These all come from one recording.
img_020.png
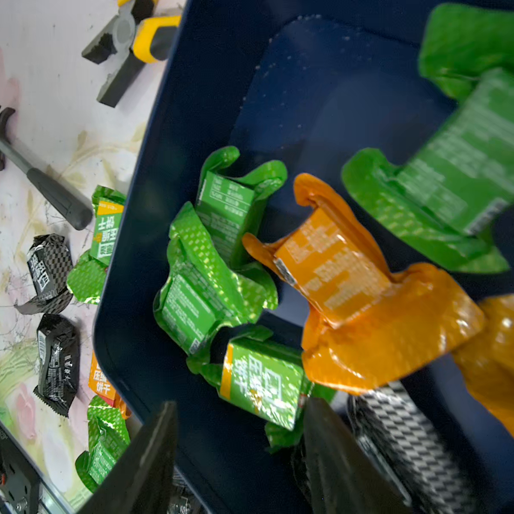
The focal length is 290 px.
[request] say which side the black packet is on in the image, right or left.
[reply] left
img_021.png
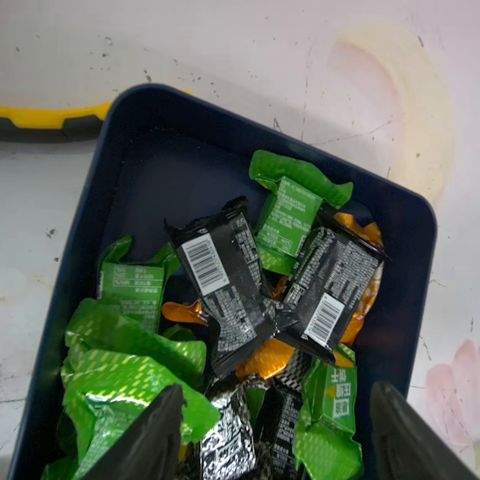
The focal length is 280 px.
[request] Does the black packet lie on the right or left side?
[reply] right
